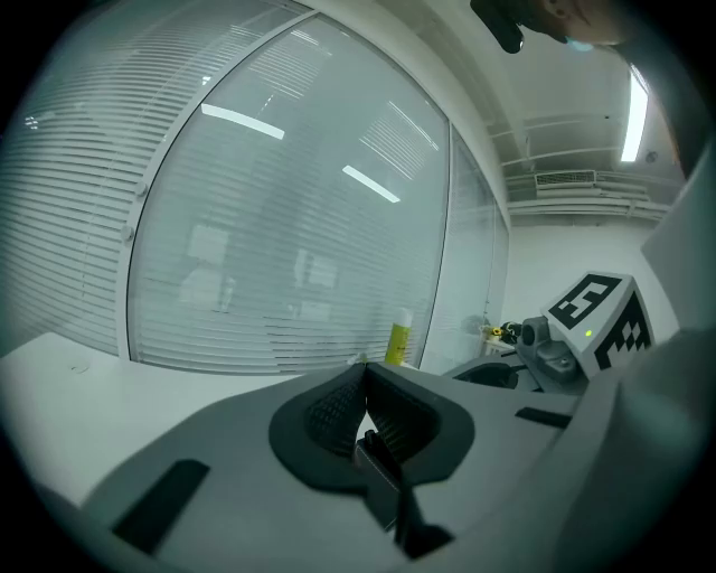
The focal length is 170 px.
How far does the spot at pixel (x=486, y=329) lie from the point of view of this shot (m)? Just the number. 1.606
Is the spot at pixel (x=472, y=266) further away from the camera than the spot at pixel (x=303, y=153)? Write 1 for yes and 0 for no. 1
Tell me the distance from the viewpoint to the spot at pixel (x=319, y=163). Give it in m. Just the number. 0.423
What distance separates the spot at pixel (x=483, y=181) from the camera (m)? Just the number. 1.294
